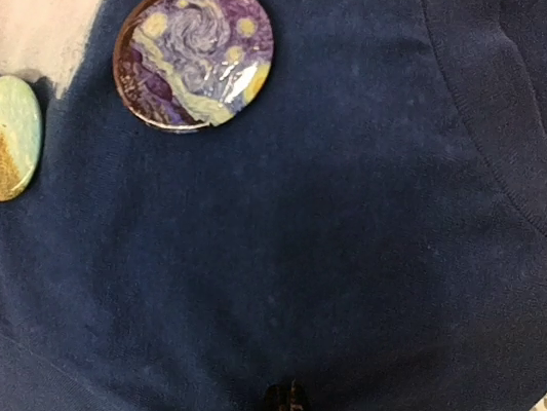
The 3D distance between the orange-green brooch seen at (5, 138) and the purple swirl brooch seen at (194, 52) comes to 2.8 inches.
The camera sees the surface at (466, 180) at a depth of 3.2 inches.
Looking through the camera, the surface at (156, 396) is about 3.6 inches away.
A string stretched from the surface at (156, 396) to the surface at (516, 255) would measure 4.4 inches.
From the look of it, the orange-green brooch seen at (5, 138) is 3.6 inches from the camera.
